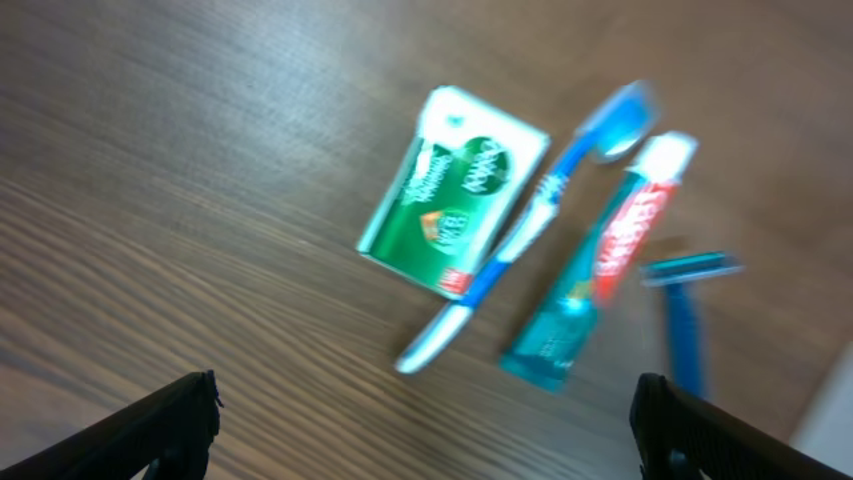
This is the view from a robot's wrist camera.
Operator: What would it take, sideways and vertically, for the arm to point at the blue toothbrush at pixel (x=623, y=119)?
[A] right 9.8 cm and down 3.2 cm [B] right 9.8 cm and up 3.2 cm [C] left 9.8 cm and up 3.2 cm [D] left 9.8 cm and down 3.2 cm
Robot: [B]
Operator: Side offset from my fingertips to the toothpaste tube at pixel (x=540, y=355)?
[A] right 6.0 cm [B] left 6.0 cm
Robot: [A]
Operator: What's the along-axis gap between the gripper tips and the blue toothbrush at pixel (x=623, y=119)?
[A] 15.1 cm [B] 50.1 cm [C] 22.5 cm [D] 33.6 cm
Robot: [A]
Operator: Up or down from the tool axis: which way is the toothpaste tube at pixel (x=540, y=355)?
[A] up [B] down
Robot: [B]
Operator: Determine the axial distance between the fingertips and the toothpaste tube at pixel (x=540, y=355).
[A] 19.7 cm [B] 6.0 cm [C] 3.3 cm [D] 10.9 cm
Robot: [D]
